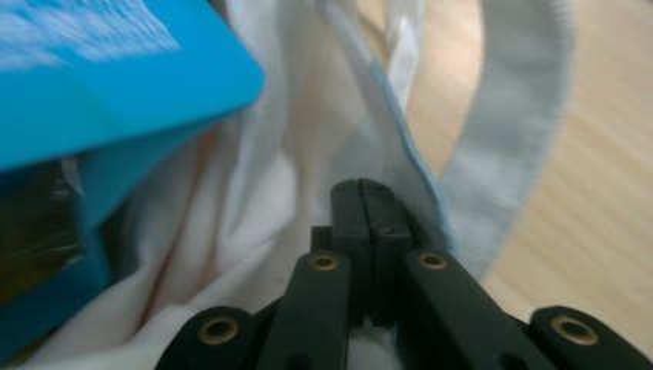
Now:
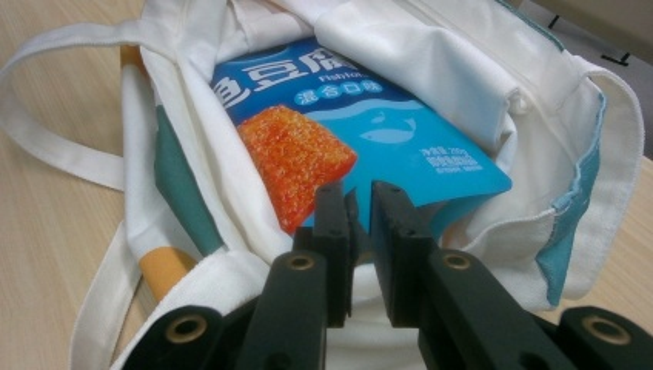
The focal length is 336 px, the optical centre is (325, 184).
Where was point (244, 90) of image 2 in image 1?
out of view
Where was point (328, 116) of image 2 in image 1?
out of view
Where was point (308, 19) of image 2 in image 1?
out of view
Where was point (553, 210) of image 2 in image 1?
moved
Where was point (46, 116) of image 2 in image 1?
out of view
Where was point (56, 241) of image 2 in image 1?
out of view
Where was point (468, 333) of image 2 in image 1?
on the gripper
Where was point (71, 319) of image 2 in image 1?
out of view
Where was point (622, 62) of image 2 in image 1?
out of view
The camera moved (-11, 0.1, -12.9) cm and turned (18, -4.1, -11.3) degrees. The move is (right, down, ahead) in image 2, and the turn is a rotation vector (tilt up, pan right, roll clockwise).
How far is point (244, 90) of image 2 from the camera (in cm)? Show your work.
Same point in image 1: out of view, so can't triangulate
Depth by eye ~ 22.2 cm
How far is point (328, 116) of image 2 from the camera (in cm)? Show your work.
Same point in image 1: out of view, so can't triangulate
Depth by eye ~ 19.3 cm
